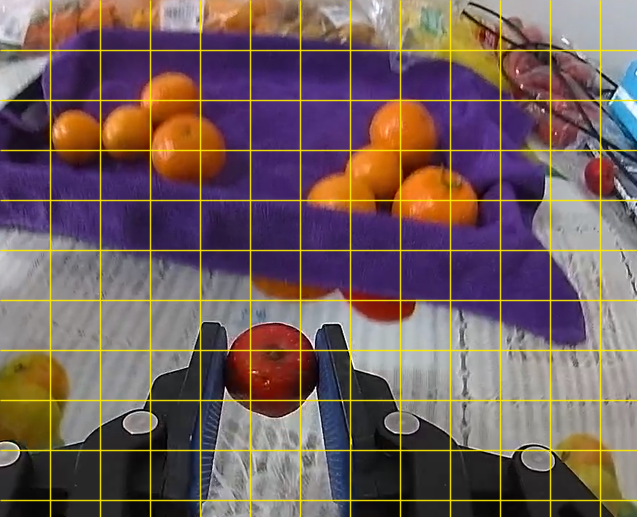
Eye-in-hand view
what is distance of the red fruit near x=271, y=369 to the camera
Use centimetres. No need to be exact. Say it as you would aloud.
Eleven centimetres.
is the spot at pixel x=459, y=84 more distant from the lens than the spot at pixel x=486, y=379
Yes.
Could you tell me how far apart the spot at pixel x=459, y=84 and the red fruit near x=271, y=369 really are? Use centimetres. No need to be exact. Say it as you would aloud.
Twenty-nine centimetres.
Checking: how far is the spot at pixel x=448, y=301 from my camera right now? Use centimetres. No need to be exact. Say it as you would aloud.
Twenty-one centimetres.
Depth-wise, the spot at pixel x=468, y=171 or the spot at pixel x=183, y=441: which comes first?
The spot at pixel x=183, y=441.
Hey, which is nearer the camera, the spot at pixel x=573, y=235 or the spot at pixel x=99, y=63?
The spot at pixel x=573, y=235.
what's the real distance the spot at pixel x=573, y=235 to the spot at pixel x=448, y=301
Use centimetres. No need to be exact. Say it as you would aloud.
Twelve centimetres.
